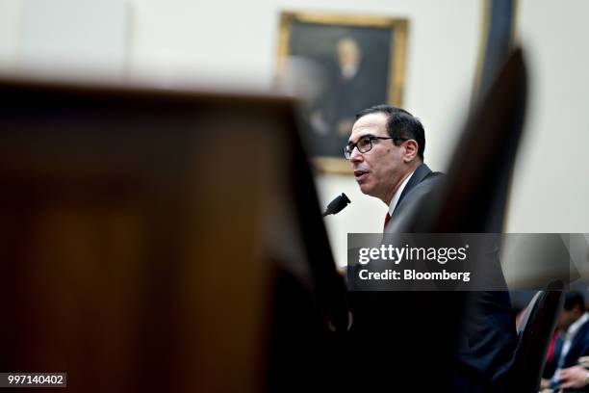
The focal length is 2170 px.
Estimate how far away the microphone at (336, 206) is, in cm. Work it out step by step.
Edge pixels: (323, 216), (348, 196)
Real size across the view ~ 7.2 cm
Size in pixels = sqrt((348 - 323)**2 + (216 - 196)**2) = 32 px
Distance from the camera = focal length * real size / size in pixels = 2170 * 7.2 / 32 = 488.2 cm
